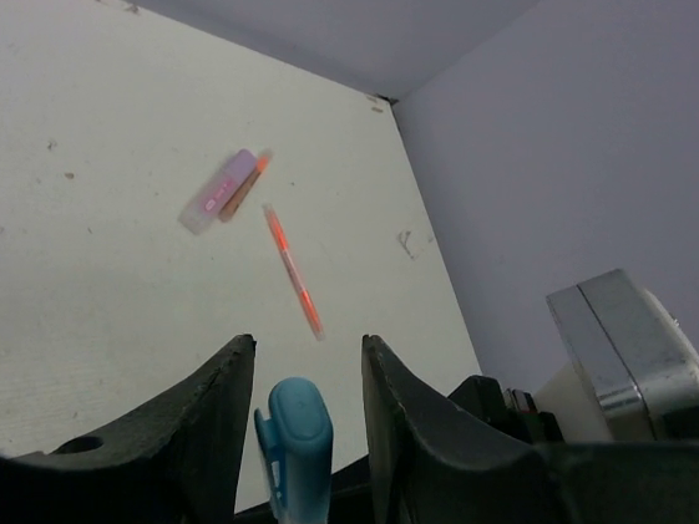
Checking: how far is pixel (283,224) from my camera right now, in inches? 20.8 inches.
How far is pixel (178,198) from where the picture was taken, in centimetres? 43.9 centimetres.
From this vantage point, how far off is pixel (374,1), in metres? 0.615 metres.
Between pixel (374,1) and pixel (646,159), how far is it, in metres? 0.407 metres.
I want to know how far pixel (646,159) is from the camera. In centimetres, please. 63.7 centimetres.
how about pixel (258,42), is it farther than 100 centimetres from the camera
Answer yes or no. No.
